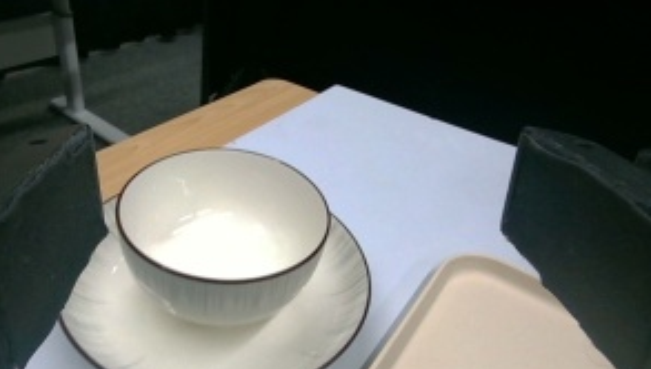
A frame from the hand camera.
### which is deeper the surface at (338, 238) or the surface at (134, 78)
The surface at (134, 78)

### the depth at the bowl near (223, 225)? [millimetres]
312 mm

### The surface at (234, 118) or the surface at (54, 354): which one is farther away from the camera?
The surface at (234, 118)

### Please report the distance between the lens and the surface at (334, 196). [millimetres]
410 mm

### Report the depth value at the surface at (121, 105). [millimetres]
1866 mm

